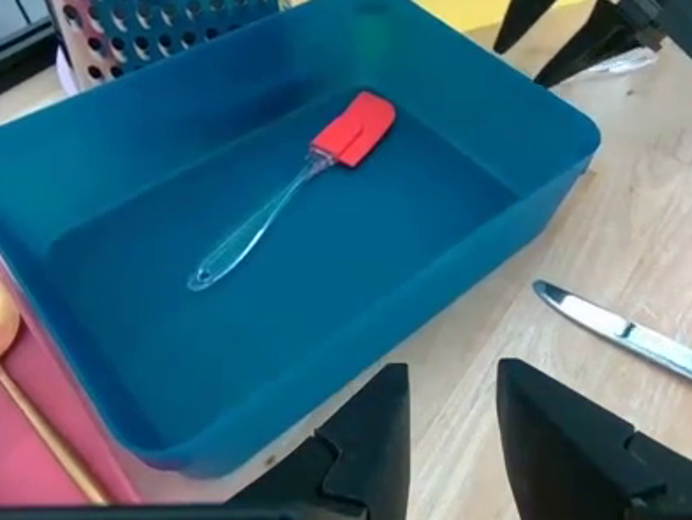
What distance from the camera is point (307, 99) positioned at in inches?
15.03

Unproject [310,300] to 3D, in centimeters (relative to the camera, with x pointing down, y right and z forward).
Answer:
(2.1, -1.7, 29.5)

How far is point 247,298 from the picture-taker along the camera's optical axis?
0.296 meters

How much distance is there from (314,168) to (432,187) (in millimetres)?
72

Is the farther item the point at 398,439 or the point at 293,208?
the point at 293,208

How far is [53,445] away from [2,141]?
0.142 metres

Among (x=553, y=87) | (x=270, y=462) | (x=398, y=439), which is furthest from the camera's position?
(x=553, y=87)

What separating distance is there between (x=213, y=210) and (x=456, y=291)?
145 millimetres

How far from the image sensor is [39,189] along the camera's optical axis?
30.5 centimetres

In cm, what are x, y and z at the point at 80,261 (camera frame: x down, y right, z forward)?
(0.1, -13.8, 31.1)

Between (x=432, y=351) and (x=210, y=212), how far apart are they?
0.486 feet

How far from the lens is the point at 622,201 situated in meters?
0.334

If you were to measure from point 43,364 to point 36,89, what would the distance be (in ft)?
0.693

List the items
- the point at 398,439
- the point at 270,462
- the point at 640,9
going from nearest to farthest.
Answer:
the point at 398,439 < the point at 270,462 < the point at 640,9

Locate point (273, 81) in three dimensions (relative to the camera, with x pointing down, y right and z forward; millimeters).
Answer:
(-109, -43, 359)

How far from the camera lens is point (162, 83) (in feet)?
1.031

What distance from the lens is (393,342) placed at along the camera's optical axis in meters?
0.271

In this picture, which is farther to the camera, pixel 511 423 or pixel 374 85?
pixel 374 85

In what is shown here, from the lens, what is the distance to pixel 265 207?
33.3 cm

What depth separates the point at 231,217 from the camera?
32.8 cm

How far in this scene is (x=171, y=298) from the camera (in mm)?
297

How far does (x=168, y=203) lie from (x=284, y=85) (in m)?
0.104
